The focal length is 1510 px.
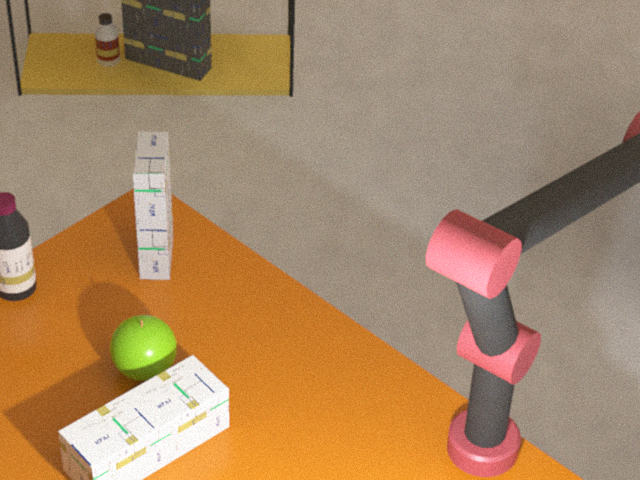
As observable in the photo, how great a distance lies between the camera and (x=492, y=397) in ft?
5.595

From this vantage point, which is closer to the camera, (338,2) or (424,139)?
(424,139)

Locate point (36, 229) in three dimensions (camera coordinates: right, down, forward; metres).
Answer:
(-0.562, -0.021, 2.994)

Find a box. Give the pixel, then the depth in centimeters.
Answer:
(153, 204), 191.8 centimeters

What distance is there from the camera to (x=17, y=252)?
75.44 inches

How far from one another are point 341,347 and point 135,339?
270mm

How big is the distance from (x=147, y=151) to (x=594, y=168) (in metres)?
0.587

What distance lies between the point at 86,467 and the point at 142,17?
1.767 metres

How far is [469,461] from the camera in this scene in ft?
5.780

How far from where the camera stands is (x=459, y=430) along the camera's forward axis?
178.4 cm

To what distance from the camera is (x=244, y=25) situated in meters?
3.539

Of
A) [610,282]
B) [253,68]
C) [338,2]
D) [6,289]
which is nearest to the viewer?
[6,289]

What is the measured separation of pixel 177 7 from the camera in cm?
323.7

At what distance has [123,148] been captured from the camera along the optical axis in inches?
125.57

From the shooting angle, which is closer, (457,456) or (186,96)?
(457,456)

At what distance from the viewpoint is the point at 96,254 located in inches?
80.32

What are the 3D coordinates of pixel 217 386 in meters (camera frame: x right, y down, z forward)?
(-0.121, 0.172, 1.777)

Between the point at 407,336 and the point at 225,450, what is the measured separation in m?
1.050
